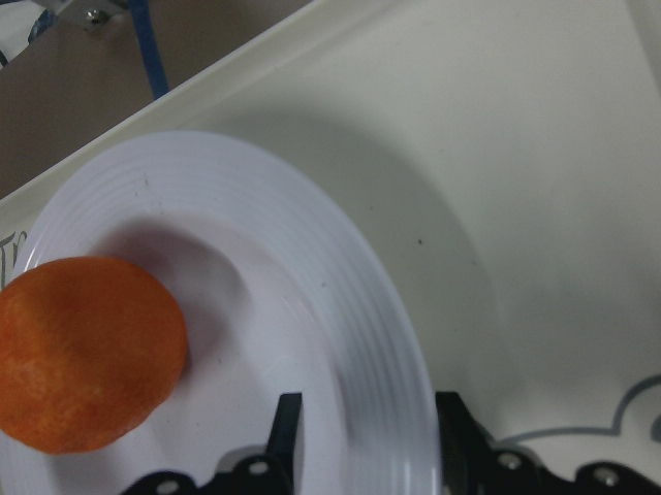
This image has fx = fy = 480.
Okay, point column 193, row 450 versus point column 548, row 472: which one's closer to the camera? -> Point column 548, row 472.
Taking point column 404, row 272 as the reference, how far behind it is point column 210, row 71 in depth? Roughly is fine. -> ~3 centimetres.
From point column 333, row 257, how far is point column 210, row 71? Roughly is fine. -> ~11 centimetres.
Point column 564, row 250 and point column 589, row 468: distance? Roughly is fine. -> ~6 centimetres.
